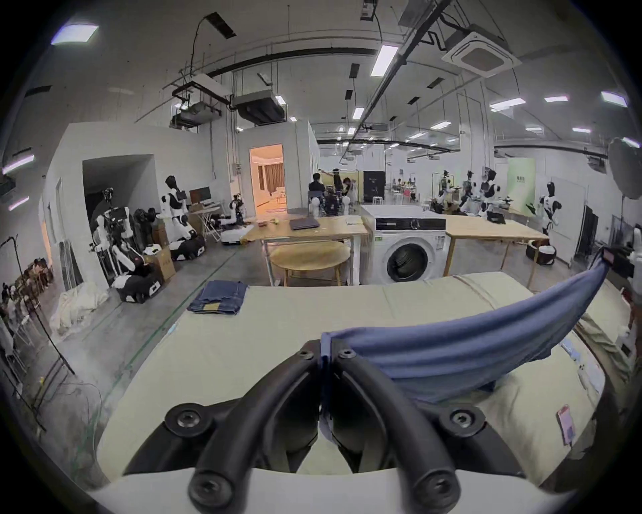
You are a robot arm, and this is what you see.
Order pixel <242, 278> and pixel <340, 298> by distance to the camera: which is closest?
pixel <340, 298>

How far is pixel <316, 270> from me, looking through this camera?
1.50 m

Less than 1.4 m from the camera: is that where pixel <234, 254> is?
no

What is the true 3D distance from pixel <346, 255> to pixel <242, 278>?
1.39 m

Can you tell how far pixel <346, 255> is from the camera?
1.73 m

How much distance separates the camera from pixel <304, 134>?
5.10 m

Along the viewing direction, how far away is pixel <255, 315>?
0.77 m

